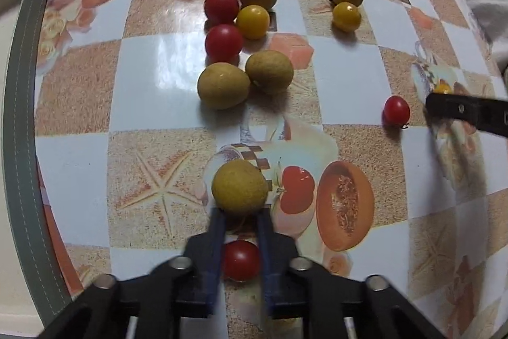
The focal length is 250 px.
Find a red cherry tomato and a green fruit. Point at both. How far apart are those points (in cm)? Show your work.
Red cherry tomato: at (240, 263), depth ≈ 10.8 cm
Green fruit: at (240, 188), depth ≈ 10.9 cm
Gap in the image plane ≈ 3.6 cm
Depth gap = 10.9 - 10.8 = 0.1 cm
Straight-line distance = √(gap in the image plane² + depth gap²) = √(3.6² + 0.1²) = 3.6 cm
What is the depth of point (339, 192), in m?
0.137
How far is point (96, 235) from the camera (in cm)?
11.8
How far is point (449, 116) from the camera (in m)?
0.132
